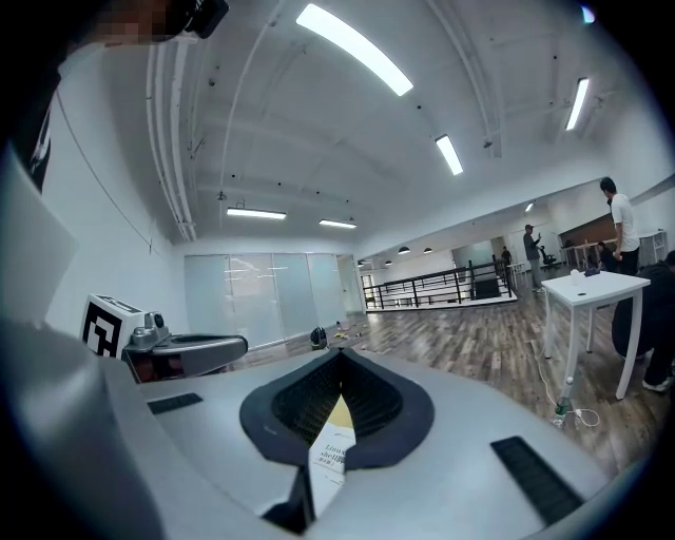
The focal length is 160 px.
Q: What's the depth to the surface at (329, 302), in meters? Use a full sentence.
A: The depth of the surface at (329, 302) is 4.796 meters.
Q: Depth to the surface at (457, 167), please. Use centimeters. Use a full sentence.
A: Seen from the camera, the surface at (457, 167) lies at a depth of 216.1 centimeters.
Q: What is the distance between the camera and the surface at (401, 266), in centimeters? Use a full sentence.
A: The depth of the surface at (401, 266) is 528.0 centimeters.
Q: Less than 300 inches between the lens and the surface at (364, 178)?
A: yes
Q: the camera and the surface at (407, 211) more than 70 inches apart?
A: yes
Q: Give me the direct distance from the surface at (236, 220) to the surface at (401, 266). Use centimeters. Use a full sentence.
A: The surface at (236, 220) and the surface at (401, 266) sit about 513.4 centimeters from each other.
